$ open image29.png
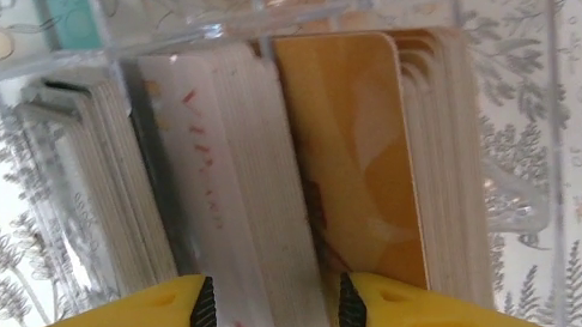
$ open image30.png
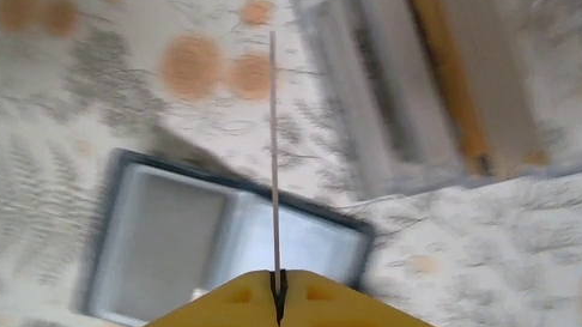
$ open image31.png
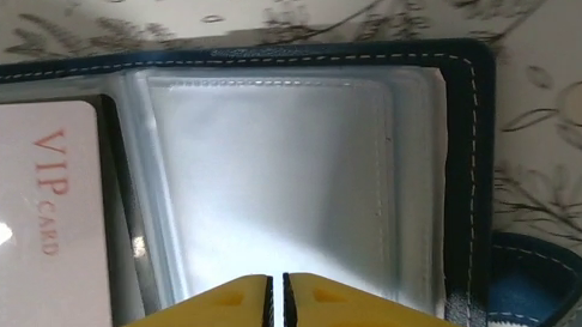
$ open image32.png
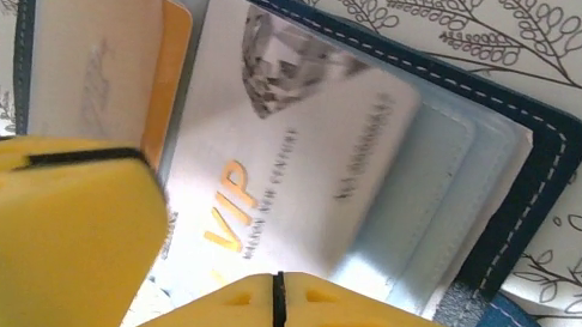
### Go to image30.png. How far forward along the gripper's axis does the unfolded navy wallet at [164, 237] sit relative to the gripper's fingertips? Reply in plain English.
The forward offset of the unfolded navy wallet at [164, 237] from the gripper's fingertips along the gripper's axis is 15.0 cm.

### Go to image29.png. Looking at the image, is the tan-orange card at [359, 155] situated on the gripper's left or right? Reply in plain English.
To line up with the tan-orange card at [359, 155], the gripper must shift right.

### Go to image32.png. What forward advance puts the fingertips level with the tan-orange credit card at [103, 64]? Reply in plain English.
For the fingertips to be even with the tan-orange credit card at [103, 64], the arm must advance 6.1 cm.

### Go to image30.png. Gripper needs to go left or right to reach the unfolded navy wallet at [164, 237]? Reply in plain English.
Relative to my fingers, the unfolded navy wallet at [164, 237] is on my left.

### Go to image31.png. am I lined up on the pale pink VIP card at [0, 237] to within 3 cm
no

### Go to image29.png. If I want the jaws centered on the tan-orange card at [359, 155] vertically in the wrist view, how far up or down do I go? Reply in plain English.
In the gripper frame, the vertical correction needed to align with the tan-orange card at [359, 155] is 3.0 cm up.

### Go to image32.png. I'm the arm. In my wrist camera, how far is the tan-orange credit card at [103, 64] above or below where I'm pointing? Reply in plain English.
The vertical component of the tan-orange credit card at [103, 64]'s offset from the gripper axis, in the wrist image, is 2.8 cm up.

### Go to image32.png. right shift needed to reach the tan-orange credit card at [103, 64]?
no

